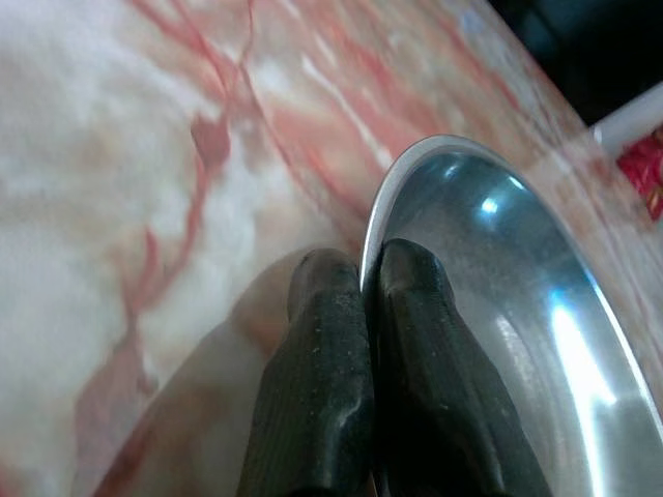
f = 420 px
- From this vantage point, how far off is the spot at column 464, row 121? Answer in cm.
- About 33.3 cm
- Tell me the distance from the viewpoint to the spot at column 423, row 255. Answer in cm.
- About 9.2 cm
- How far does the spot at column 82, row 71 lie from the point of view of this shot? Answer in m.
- About 0.125 m
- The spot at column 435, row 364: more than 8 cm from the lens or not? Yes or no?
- No
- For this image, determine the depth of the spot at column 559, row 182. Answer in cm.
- About 43.9 cm
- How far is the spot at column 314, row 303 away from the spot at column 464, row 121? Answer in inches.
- About 11.7 in
